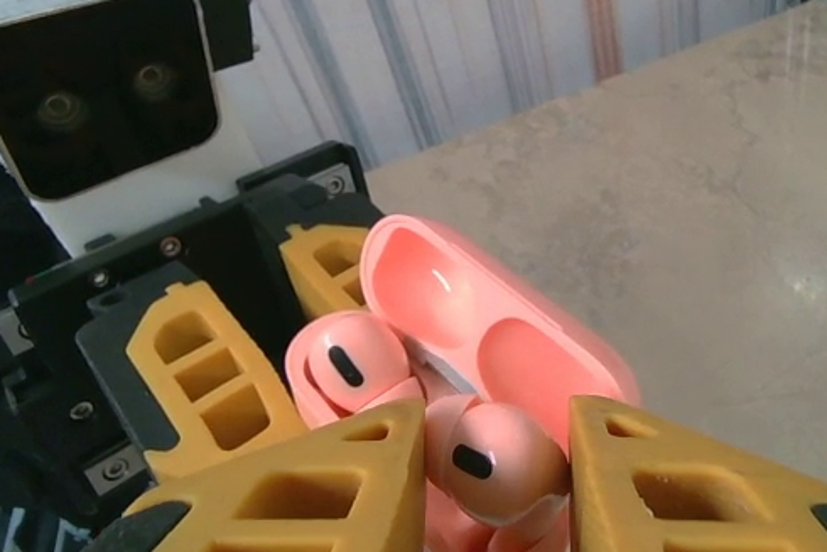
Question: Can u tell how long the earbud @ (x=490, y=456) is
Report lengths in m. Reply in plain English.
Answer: At its longest, the earbud @ (x=490, y=456) measures roughly 0.024 metres.

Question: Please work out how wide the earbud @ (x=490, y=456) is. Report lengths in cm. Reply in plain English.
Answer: Side to side, the width of the earbud @ (x=490, y=456) is about 1.5 centimetres.

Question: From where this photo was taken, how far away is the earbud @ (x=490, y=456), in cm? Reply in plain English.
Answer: The camera is separated from the earbud @ (x=490, y=456) by 8.4 centimetres.

